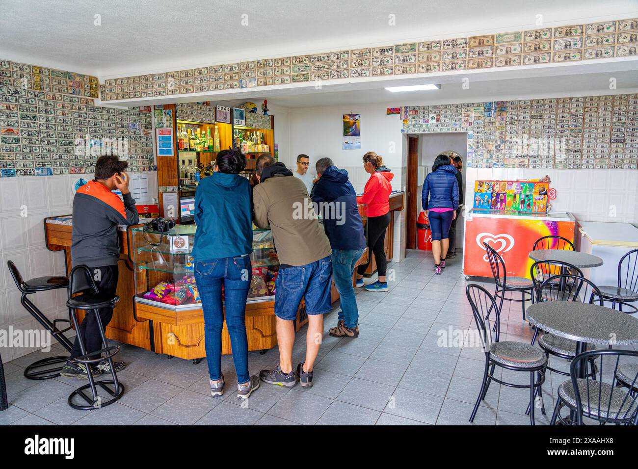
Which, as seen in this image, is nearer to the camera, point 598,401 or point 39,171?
point 598,401

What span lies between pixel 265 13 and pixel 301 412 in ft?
9.26

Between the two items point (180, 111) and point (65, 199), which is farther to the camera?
point (180, 111)

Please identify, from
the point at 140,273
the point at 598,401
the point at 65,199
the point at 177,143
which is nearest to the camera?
the point at 598,401

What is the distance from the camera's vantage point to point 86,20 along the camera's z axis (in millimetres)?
3197

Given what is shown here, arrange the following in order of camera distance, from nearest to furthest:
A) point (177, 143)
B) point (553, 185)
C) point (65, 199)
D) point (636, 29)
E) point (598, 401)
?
point (598, 401), point (636, 29), point (65, 199), point (177, 143), point (553, 185)

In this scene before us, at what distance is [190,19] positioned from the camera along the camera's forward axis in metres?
3.24

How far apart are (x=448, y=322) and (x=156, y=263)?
9.97 feet

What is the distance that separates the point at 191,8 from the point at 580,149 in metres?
5.73

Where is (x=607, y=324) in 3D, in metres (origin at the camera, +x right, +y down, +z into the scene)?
(1.70, 0.53, 2.60)

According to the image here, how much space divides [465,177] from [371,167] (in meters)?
3.78

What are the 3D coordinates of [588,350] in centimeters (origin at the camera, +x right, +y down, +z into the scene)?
(202, 87, 331)

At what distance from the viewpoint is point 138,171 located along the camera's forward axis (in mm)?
5328

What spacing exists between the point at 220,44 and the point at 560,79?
4.01m

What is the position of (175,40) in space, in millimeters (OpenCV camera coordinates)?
(-1224, -1660, 3775)

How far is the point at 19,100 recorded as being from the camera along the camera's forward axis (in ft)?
13.5

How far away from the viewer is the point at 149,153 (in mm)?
5477

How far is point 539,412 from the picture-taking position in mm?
3051

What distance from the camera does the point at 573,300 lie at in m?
3.43

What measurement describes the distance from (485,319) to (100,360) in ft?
11.9

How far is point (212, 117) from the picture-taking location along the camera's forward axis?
6160mm

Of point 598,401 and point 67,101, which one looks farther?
point 67,101

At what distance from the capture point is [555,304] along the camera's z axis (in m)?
2.96
